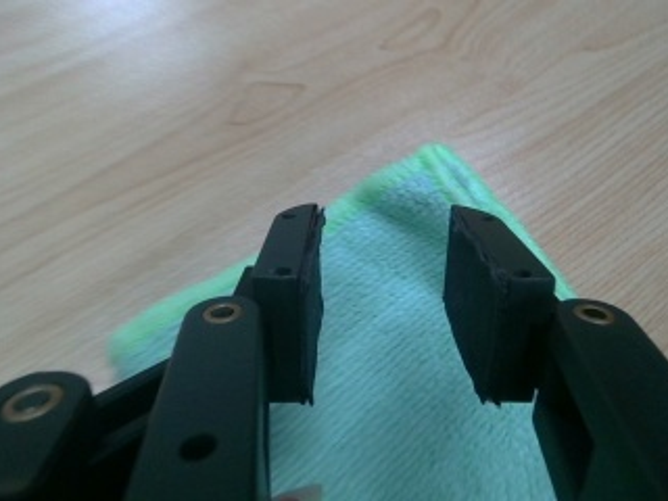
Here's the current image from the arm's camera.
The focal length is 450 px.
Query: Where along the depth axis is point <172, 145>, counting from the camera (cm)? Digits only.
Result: 15.7
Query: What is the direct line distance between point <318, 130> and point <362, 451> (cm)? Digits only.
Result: 10.8
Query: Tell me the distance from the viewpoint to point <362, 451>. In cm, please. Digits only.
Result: 10.7
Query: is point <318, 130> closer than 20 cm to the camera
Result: Yes
